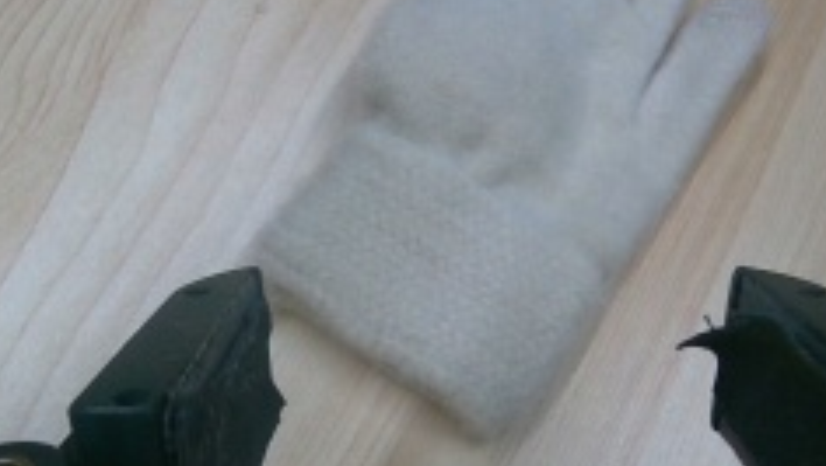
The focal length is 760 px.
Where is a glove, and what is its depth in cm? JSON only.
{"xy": [453, 243], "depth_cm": 18.2}
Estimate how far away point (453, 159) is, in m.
0.185
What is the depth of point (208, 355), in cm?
8.4
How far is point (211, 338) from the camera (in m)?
0.087
